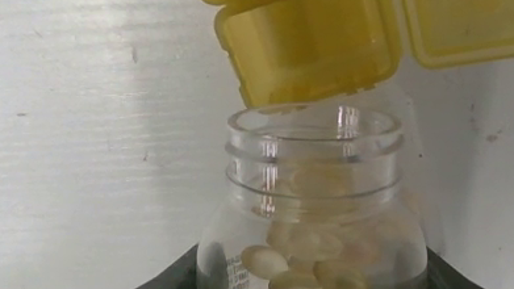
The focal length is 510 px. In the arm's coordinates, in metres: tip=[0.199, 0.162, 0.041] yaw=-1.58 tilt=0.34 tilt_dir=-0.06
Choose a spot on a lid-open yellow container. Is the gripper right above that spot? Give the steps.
Lid-open yellow container: at (305, 36)
Going straight down, the gripper lands at: (312, 246)
Error right in the picture ≈ -0.001 m
Error up in the picture ≈ 0.060 m
Picture right, in the arm's axes = (cos(yaw), sin(yaw)) = (cos(-1.58), sin(-1.58)) = (-0.009, -1.000)
Picture up, in the arm's axes = (-sin(yaw), cos(yaw)) = (1.000, -0.009)
Move = error right × picture right + error up × picture up = -0.001 × (-0.009, -1.000) + 0.060 × (1.000, -0.009) = (0.060, 0.000) m
New position = tip + move = (0.199, 0.162) + (0.060, 0.000) = (0.259, 0.162) m
Length of the move = √(0.060² + 0.000²) = 0.060 m
Lined up (within 0.02 m)? 0.060 ≥ 0.02, so no
